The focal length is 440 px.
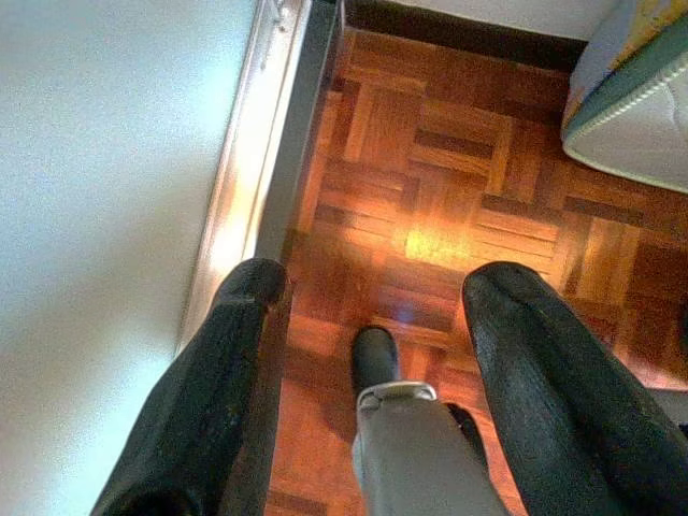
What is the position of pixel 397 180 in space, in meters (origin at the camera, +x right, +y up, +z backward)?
(0.077, 0.119, -0.680)

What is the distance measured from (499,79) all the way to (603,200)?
9.73 inches

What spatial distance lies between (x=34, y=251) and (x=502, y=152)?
619 mm

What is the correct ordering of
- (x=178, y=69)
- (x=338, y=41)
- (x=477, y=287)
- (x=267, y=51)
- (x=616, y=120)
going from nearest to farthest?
(x=477, y=287) → (x=178, y=69) → (x=616, y=120) → (x=267, y=51) → (x=338, y=41)

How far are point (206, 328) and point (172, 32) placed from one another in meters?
0.35

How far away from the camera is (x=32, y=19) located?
21.3 centimetres

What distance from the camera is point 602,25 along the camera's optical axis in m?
0.55

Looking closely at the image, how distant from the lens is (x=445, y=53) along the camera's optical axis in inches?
26.63

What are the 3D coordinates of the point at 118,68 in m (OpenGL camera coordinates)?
(-0.149, 0.123, -0.285)

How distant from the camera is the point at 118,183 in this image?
1.046 feet

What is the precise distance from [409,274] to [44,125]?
522 mm

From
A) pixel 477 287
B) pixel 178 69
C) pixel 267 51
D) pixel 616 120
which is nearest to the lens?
pixel 477 287

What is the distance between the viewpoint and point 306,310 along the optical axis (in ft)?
2.23

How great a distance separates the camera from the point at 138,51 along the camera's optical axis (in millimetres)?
303

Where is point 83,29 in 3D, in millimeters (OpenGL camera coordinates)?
(-150, 129, -247)

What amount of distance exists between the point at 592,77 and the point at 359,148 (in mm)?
322

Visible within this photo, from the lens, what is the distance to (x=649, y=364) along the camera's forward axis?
0.67 metres

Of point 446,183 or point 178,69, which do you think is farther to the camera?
point 446,183

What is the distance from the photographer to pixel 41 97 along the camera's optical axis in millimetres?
228

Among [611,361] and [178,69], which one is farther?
[178,69]

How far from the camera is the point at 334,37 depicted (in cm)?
62.2

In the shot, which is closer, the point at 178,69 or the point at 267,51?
the point at 178,69

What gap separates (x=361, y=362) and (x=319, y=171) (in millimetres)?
296
